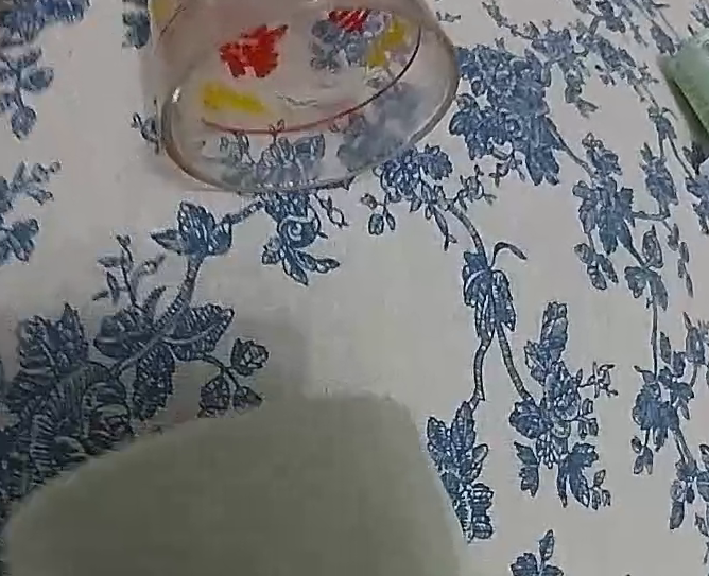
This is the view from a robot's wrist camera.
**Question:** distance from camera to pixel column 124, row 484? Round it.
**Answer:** About 0.08 meters.

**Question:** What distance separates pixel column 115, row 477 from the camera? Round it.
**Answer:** About 0.08 meters.

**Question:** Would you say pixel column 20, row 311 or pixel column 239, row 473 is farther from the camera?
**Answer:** Pixel column 20, row 311.

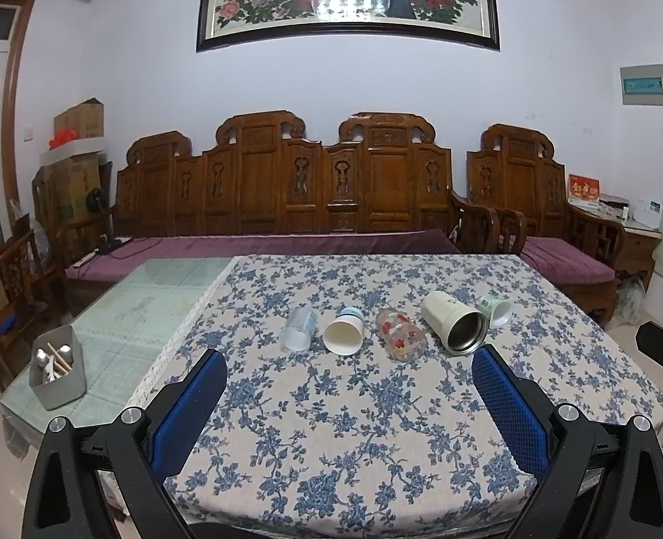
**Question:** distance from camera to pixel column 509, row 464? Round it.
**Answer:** About 0.29 meters.

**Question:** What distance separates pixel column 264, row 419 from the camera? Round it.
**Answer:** About 0.40 meters.

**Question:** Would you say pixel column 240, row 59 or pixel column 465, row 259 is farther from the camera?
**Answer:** Pixel column 240, row 59.

